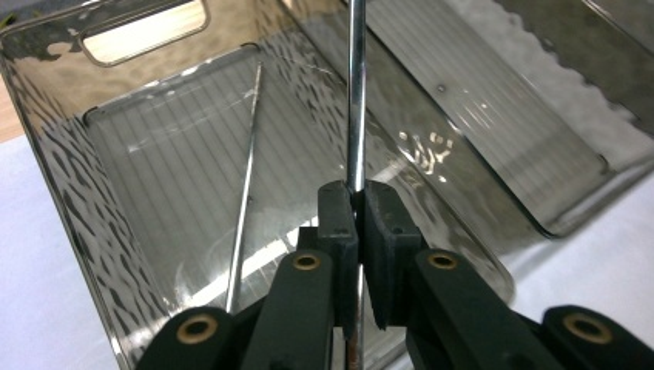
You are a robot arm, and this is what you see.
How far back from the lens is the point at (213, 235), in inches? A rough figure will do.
9
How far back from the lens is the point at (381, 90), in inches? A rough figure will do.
9
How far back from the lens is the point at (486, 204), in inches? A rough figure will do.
7
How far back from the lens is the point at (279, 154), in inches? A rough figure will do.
10
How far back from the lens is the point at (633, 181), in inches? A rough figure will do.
10
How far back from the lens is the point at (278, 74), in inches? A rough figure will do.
11
